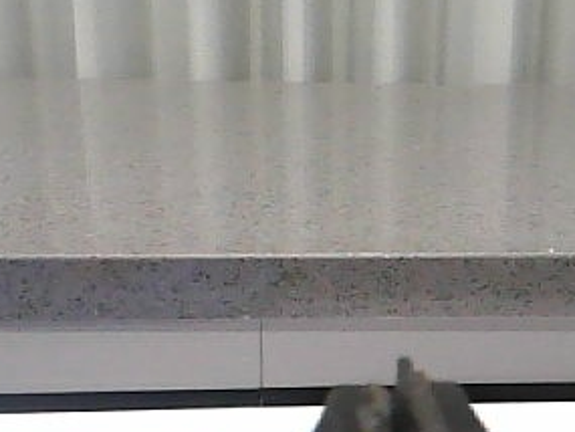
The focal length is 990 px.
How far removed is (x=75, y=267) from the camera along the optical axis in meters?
0.575

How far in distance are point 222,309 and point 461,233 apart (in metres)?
0.153

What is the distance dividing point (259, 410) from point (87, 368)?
0.105 metres

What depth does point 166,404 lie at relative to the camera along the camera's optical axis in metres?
0.611

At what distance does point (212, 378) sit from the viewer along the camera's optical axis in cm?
60.6

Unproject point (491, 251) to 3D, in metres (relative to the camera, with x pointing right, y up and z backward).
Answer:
(0.120, -0.021, -0.573)

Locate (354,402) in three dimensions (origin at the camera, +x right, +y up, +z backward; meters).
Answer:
(0.008, -0.022, -0.116)

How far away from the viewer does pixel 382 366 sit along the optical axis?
1.964 ft

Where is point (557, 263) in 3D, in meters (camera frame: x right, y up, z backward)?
(0.157, -0.028, -0.565)

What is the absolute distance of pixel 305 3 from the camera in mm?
1102

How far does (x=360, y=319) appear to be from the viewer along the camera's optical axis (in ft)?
1.908

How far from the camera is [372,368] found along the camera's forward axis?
60.0 cm

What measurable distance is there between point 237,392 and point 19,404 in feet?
0.422

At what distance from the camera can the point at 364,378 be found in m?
0.602

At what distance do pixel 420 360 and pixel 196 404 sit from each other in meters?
0.139

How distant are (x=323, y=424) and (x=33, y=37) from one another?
1.140 m

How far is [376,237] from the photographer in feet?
1.973
